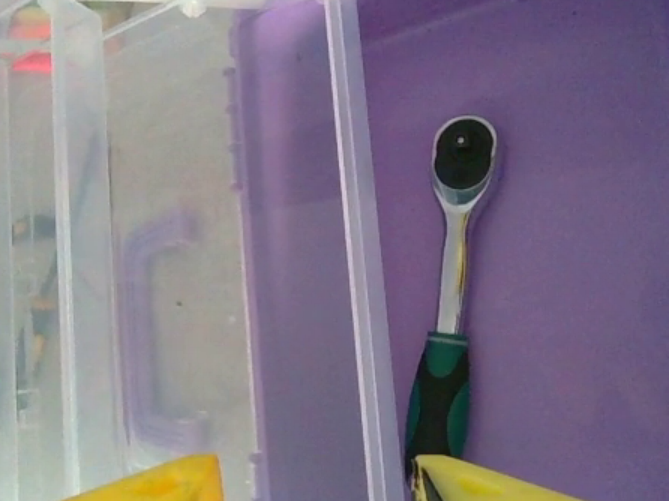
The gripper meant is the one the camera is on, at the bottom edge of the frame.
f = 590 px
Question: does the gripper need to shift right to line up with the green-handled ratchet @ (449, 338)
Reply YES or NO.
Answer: YES

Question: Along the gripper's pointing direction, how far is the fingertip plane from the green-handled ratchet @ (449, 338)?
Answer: approx. 0.132 meters

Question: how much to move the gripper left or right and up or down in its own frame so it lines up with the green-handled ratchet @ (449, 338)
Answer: 0.055 meters right, 0.059 meters down

